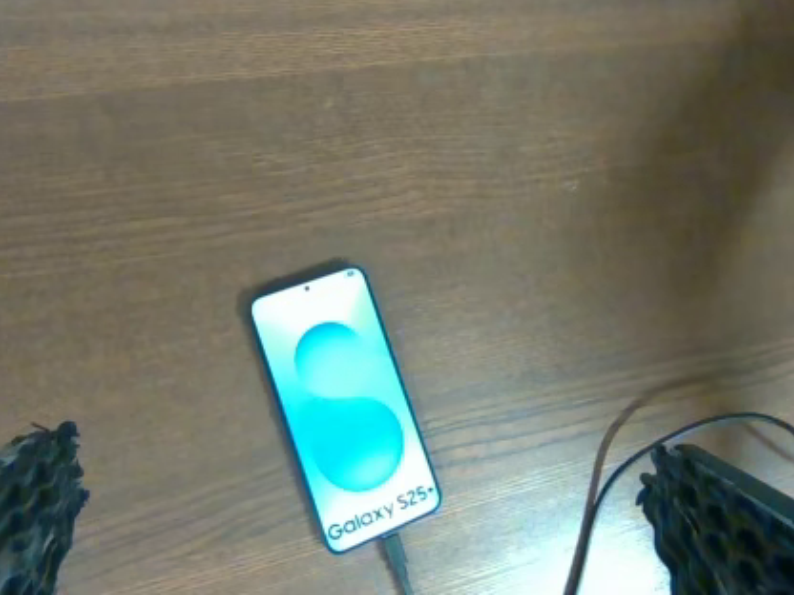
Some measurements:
The camera is separated from the phone by 37.2 cm.
The width across the phone works out to 7.5 cm.
End to end, the phone spans about 15.8 cm.
